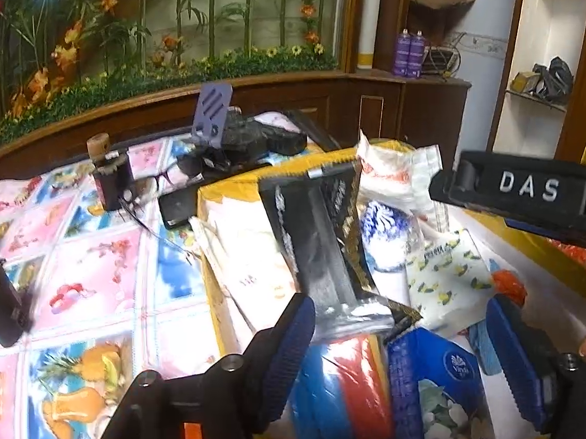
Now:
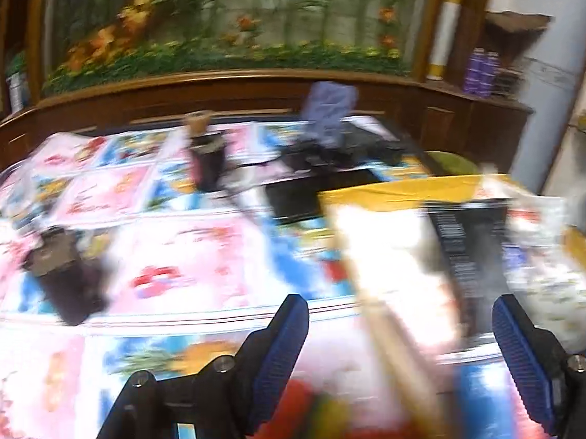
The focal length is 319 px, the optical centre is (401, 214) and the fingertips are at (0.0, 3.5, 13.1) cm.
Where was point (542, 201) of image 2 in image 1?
[408, 158]
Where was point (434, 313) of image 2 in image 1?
[274, 295]
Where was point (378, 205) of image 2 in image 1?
[254, 195]
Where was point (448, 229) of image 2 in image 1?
[277, 203]
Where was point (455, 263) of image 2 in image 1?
[284, 237]
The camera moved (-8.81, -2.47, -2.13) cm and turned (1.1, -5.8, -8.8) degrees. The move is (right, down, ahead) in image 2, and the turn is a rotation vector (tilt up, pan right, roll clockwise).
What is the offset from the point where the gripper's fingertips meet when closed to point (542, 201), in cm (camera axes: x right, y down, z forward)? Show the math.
Same point in image 1: (408, 158)
Lens distortion: too large to triangulate
Depth ≈ 26.4 cm
Right of the camera ≈ 12.6 cm
Down from the camera ≈ -1.1 cm
Offset = (right, down, depth) - fingertips = (12.6, -1.1, 26.4) - (0.0, 3.5, 13.1) = (12.6, -4.6, 13.3) cm
Between the fingers? no
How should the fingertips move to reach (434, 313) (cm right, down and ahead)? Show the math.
Same point in image 1: (274, 295)
Lens distortion: too large to triangulate
Depth ≈ 20.4 cm
Right of the camera ≈ 2.2 cm
Down from the camera ≈ 6.6 cm
Offset = (right, down, depth) - fingertips = (2.2, 6.6, 20.4) - (0.0, 3.5, 13.1) = (2.2, 3.1, 7.3) cm
Between the fingers? no
